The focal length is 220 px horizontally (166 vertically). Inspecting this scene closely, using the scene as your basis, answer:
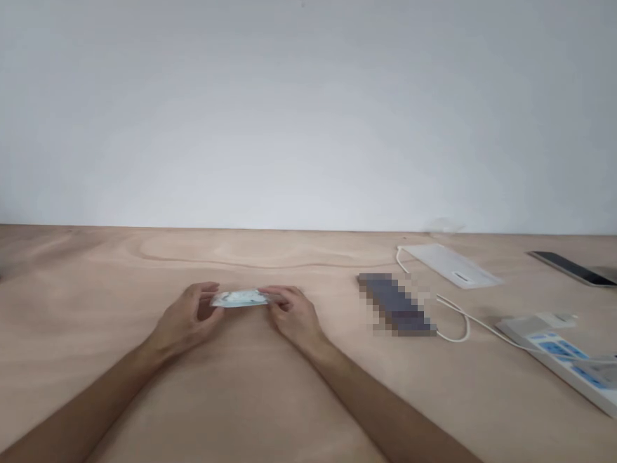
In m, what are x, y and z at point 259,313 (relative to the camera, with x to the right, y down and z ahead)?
(-0.087, 0.194, 0.381)

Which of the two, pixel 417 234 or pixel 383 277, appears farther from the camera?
pixel 417 234

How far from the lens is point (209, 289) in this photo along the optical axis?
339 millimetres

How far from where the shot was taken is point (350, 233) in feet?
2.424

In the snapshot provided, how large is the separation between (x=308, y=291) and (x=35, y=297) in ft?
1.617

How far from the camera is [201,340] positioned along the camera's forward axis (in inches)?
10.74

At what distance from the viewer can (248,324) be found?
13.91 inches

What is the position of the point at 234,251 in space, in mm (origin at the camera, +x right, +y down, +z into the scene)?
(-183, 65, 518)

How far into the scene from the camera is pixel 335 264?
579mm

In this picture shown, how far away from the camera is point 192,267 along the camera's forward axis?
43.8 cm

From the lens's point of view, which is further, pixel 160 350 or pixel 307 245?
pixel 307 245

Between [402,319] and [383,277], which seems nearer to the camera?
[402,319]

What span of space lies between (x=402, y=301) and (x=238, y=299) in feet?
1.043

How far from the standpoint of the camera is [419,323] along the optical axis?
462mm

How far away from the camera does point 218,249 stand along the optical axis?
513 mm

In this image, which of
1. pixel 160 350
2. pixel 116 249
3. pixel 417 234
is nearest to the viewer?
pixel 160 350

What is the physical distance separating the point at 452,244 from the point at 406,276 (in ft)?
1.097

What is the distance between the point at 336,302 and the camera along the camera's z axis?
46.3 cm

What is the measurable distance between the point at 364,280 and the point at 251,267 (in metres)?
0.248

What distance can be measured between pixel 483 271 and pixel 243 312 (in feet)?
2.121

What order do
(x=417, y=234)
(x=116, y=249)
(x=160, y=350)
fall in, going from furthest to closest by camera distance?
(x=417, y=234), (x=116, y=249), (x=160, y=350)

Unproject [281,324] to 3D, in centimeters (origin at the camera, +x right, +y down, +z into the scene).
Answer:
(-4.2, 18.8, 33.0)

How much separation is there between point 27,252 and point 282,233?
0.601m
